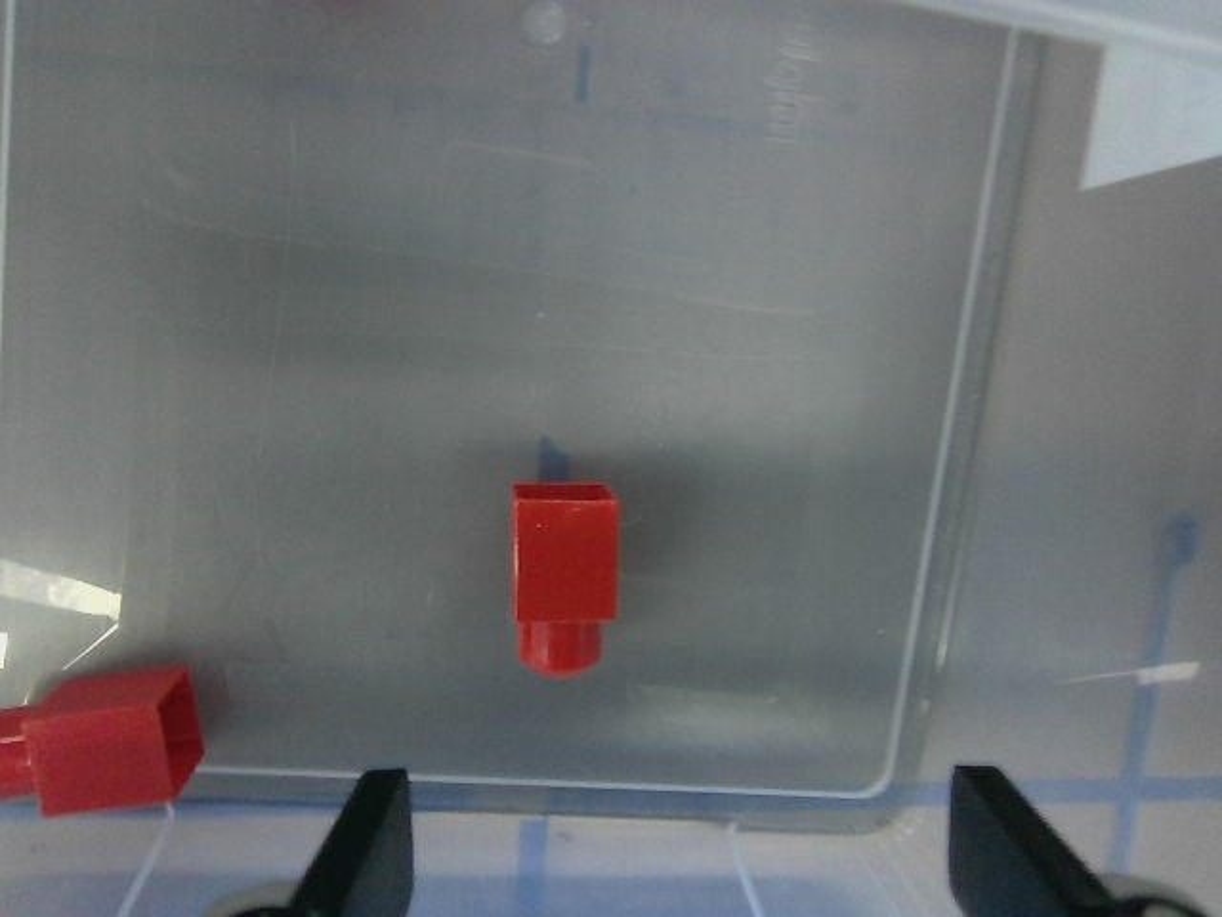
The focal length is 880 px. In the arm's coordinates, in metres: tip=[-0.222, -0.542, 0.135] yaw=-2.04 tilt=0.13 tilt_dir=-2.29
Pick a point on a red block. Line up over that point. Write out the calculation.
Red block: pixel (568, 602)
Going straight down, the gripper lands at: (612, 607)
Gap right in the picture ≈ -0.013 m
Gap up in the picture ≈ 0.002 m
Picture right, in the arm's axes = (cos(yaw), sin(yaw)) = (cos(-2.04), sin(-2.04)) = (-0.452, -0.892)
Picture up, in the arm's axes = (-sin(yaw), cos(yaw)) = (0.892, -0.452)
Move = gap right × picture right + gap up × picture up = -0.013 × (-0.452, -0.892) + 0.002 × (0.892, -0.452) = (0.008, 0.011) m
Goal = tip + move = (-0.222, -0.542) + (0.008, 0.011) = (-0.214, -0.531) m
Distance to move = √(0.008² + 0.011²) = 0.014 m
Already lined up (within 0.02 m)? 0.014 < 0.02, so yes
